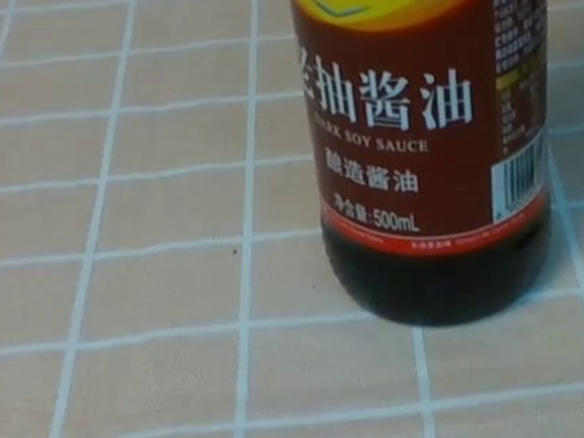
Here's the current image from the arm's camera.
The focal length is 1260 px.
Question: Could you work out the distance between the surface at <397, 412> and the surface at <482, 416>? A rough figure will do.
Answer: 0.02 metres

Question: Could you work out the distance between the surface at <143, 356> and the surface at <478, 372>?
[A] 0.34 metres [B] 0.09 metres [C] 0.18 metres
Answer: B

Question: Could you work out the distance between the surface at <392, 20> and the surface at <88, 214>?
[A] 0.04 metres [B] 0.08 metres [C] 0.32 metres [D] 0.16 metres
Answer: D

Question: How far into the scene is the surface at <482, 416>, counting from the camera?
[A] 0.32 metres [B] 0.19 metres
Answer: A

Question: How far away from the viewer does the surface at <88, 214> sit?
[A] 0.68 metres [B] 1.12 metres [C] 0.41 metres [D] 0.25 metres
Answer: C

